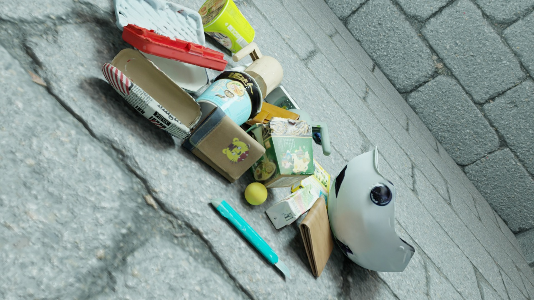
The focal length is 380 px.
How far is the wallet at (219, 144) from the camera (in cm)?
64.4
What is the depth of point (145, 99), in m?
0.555
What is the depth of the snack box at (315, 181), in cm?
86.8
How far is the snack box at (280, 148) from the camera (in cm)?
71.3
